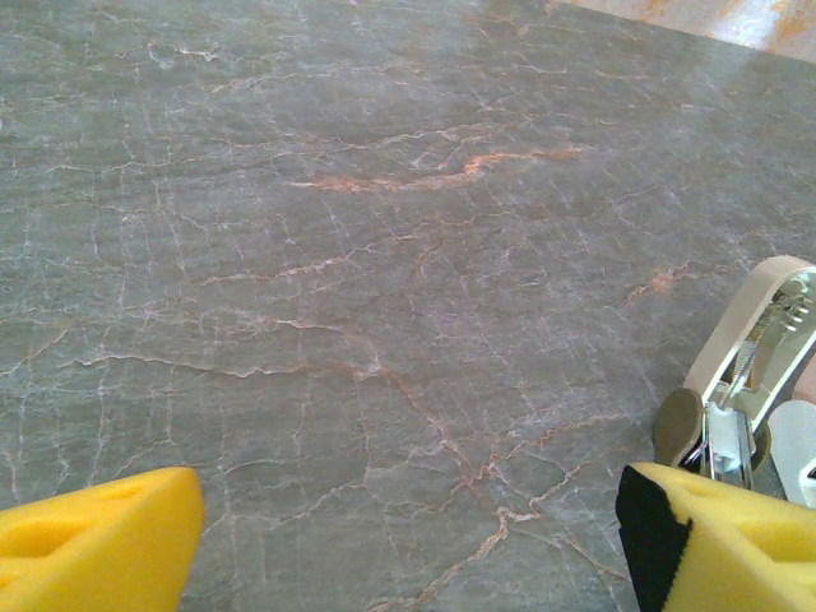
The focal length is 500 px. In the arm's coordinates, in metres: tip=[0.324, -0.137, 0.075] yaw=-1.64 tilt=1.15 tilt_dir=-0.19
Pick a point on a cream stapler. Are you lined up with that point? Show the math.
Cream stapler: at (752, 346)
Spot straight below the gripper: (353, 568)
Gap right in the image ≈ 0.127 m
Gap up in the image ≈ 0.066 m
Image right, in the arm's axes = (cos(yaw), sin(yaw)) = (cos(-1.64), sin(-1.64)) = (-0.069, -0.998)
Image up, in the arm's axes = (-sin(yaw), cos(yaw)) = (0.998, -0.069)
Move = gap right × image right + gap up × image up = 0.127 × (-0.069, -0.998) + 0.066 × (0.998, -0.069) = (0.057, -0.131) m
Goal = tip + move = (0.324, -0.137) + (0.057, -0.131) = (0.381, -0.268) m
Distance to move = √(0.057² + (-0.131)²) = 0.143 m
Lined up (within 0.02 m)? 0.143 ≥ 0.02, so no
